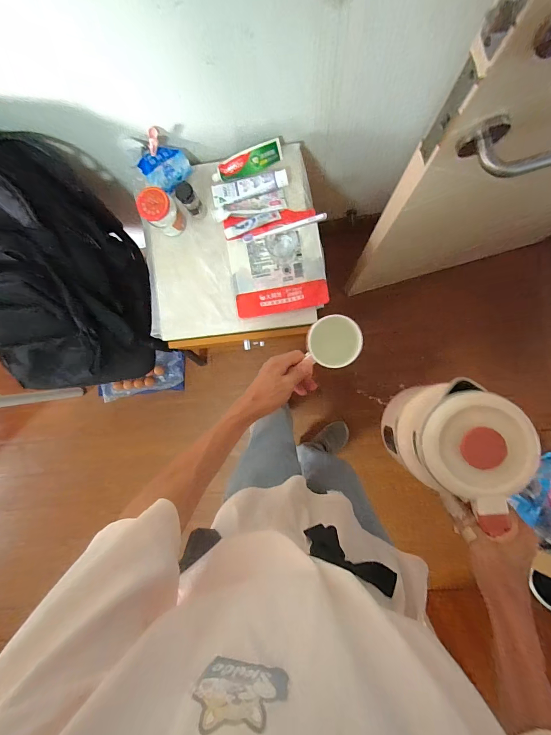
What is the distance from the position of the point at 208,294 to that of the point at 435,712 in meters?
0.765

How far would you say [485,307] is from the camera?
1.407 meters

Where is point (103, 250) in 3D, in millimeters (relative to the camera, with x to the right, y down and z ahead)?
(-434, -293, 825)

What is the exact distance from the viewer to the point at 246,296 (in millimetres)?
801

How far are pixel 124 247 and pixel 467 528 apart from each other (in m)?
0.987

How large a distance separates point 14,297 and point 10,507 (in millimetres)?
1273

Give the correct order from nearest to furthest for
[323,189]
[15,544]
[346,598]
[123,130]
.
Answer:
1. [346,598]
2. [123,130]
3. [323,189]
4. [15,544]

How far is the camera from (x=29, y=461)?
4.956 ft

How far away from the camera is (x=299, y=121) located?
72.6 cm

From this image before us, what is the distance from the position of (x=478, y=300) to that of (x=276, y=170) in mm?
1112

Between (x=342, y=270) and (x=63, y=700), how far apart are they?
135.2 centimetres

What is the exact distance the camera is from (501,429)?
15.15 inches

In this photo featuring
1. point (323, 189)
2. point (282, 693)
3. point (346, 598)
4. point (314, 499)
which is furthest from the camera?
point (323, 189)

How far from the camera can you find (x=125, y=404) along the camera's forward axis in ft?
5.019

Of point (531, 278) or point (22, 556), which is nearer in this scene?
point (531, 278)

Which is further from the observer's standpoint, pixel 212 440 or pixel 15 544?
pixel 15 544

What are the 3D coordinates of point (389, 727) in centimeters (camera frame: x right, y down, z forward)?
(7.5, 23.6, 21.5)

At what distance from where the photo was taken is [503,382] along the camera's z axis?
135.7 centimetres

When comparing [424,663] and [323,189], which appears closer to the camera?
[424,663]

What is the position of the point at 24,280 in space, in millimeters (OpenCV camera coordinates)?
(-559, -194, 730)

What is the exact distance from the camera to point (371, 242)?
79.3cm

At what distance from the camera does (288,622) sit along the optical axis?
29.3cm

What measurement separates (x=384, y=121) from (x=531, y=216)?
2.737 feet
